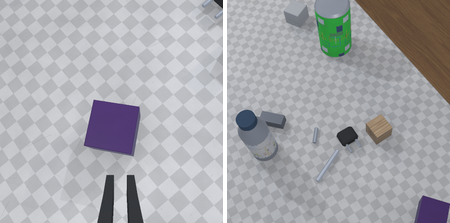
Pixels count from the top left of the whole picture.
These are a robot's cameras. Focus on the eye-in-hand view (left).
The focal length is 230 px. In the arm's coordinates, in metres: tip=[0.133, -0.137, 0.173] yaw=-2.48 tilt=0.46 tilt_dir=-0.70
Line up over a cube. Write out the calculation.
Cube: pixel (113, 128)
Going straight down, the gripper lands at: (134, 174)
Gap right in the picture: about -0.016 m
Gap up in the picture: about 0.040 m
Picture right, in the arm's axes = (cos(yaw), sin(yaw)) = (cos(-2.48), sin(-2.48)) = (-0.789, -0.614)
Picture up, in the arm's axes = (-sin(yaw), cos(yaw)) = (0.614, -0.789)
Move = gap right * picture right + gap up * picture up = -0.016 * (-0.789, -0.614) + 0.040 * (0.614, -0.789) = (0.037, -0.022) m
New position = tip + move = (0.133, -0.137) + (0.037, -0.022) = (0.170, -0.159) m
Distance to move = sqrt(0.037^2 + (-0.022)^2) = 0.043 m
Lined up before moving (within 0.02 m)? 0.043 >= 0.02, so no
